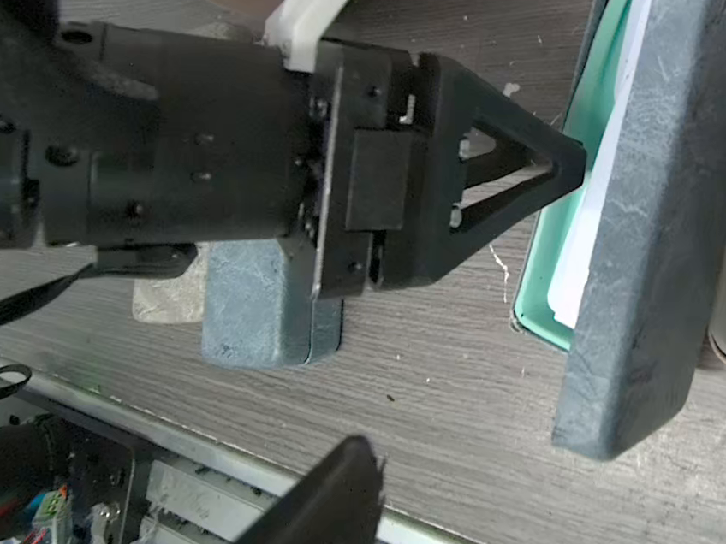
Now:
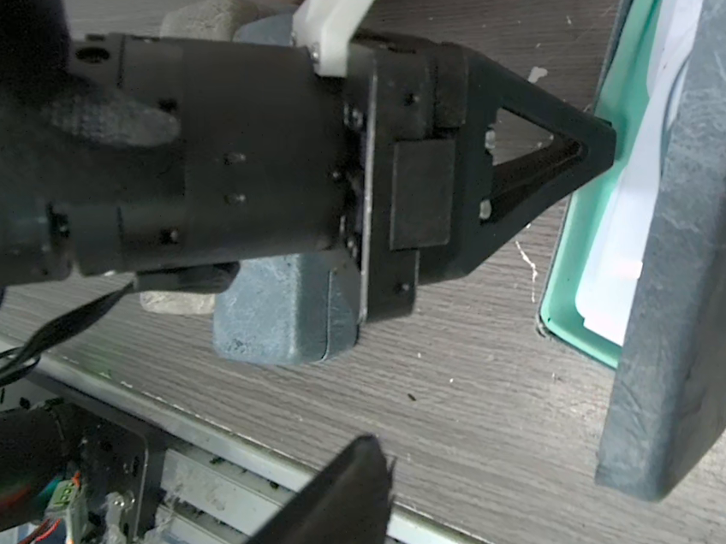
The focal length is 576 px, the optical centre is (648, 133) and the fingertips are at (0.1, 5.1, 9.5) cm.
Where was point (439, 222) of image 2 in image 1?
[394, 207]
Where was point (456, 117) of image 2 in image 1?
[420, 114]
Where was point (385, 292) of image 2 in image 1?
[339, 270]
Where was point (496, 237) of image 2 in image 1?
[469, 244]
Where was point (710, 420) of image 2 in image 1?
[662, 393]
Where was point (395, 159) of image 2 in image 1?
[355, 146]
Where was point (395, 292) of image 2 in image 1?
[348, 270]
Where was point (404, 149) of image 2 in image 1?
[364, 137]
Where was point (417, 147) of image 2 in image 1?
[377, 136]
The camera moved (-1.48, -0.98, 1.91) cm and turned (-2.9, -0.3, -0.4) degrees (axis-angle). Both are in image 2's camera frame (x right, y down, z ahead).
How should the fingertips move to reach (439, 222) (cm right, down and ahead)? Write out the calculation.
Same point in image 1: (394, 207)
Lens distortion: small
Corrected for the turn = (394, 207) rotated by (2.9, 0.3, 0.4) degrees = (398, 176)
Disparity in y = 176 - 222 = -46 px
Pixels from centre = 176 - 133 = 43 px
Depth = (focal length * move down - pixels from centre * move ahead) / disparity = (576 * (-0.98) - 43 * 1.91) / (-46) = (-564.48 - 82.13) / (-46) = -646.61 / (-46) = 14.1 cm
Right of the camera ≈ -5.1 cm
Down from the camera ≈ 2.0 cm
Offset = (right, down, depth) - fingertips = (-5.1, 2.0, 14.1) - (0.1, 5.1, 9.5) = (-5.2, -3.1, 4.6) cm
Would the fingertips close on that exact spot? no
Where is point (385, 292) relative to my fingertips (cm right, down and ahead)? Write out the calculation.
Same point in image 1: (339, 270)
Lens distortion: small
Corrected for the turn = (339, 270) rotated by (2.9, 0.3, 0.4) degrees = (345, 237)
Disparity in y = 237 - 292 = -55 px
Pixels from centre = 237 - 133 = 104 px
Depth = (focal length * move down - pixels from centre * move ahead) / disparity = (576 * (-0.98) - 104 * 1.91) / (-55) = (-564.48 - 198.64) / (-55) = -763.12 / (-55) = 13.9 cm
Right of the camera ≈ -6.3 cm
Down from the camera ≈ 3.6 cm
Offset = (right, down, depth) - fingertips = (-6.3, 3.6, 13.9) - (0.1, 5.1, 9.5) = (-6.4, -1.5, 4.4) cm
Would the fingertips close on that exact spot? no
